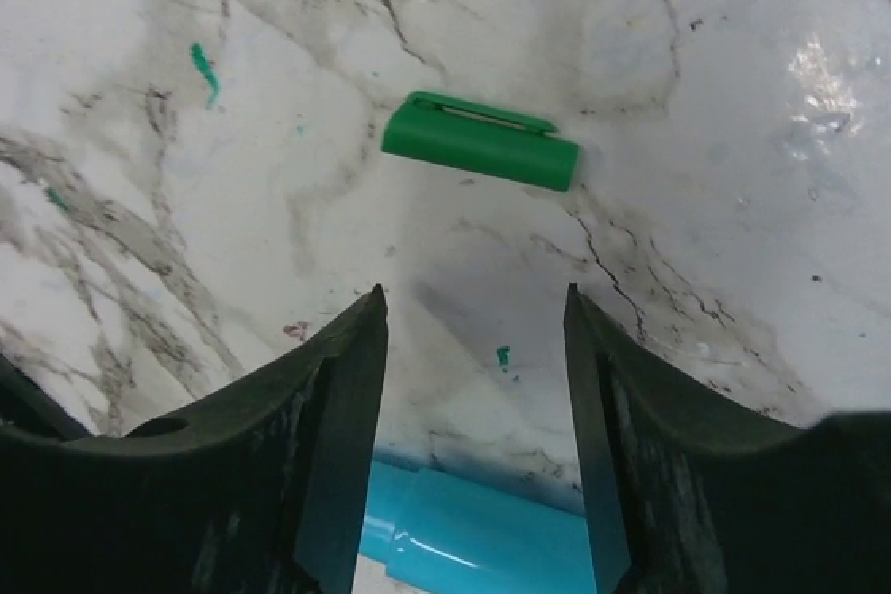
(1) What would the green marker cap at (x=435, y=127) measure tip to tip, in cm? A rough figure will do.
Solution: 4 cm
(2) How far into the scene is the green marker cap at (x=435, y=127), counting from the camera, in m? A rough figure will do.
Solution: 0.13 m
